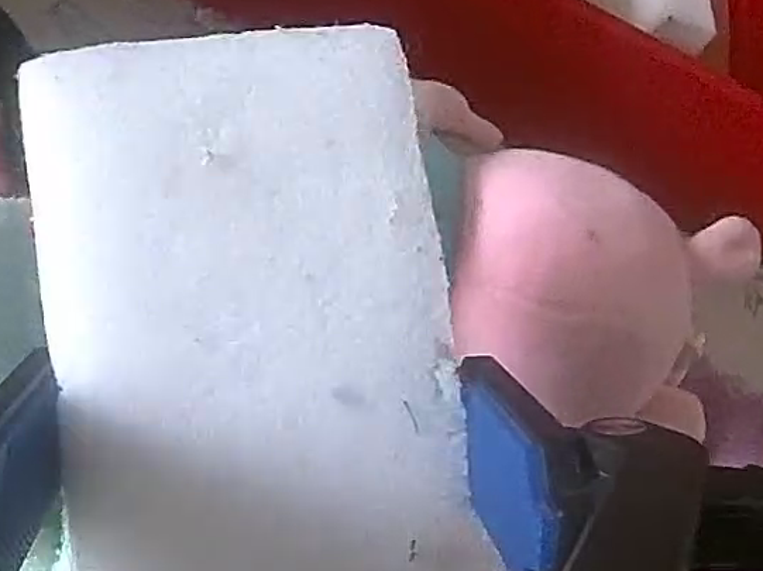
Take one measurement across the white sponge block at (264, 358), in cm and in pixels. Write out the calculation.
True span ≈ 4.7 cm
Edge pixels: (59, 383), (450, 337)
Apparent span = √((450 − 59)² + (383 − 337)²) = 394 px
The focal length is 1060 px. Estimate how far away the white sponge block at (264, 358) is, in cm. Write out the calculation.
Distance from the camera = focal length × true span ÷ apparent span = 1060 × 4.7 ÷ 394 = 12.6 cm
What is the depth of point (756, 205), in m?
0.331
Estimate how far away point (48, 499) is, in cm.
11.2
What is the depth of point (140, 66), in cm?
13.2
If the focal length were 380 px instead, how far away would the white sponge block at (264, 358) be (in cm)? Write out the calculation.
Distance from the camera = focal length × true span ÷ apparent span = 380 × 4.7 ÷ 394 = 4.5 cm
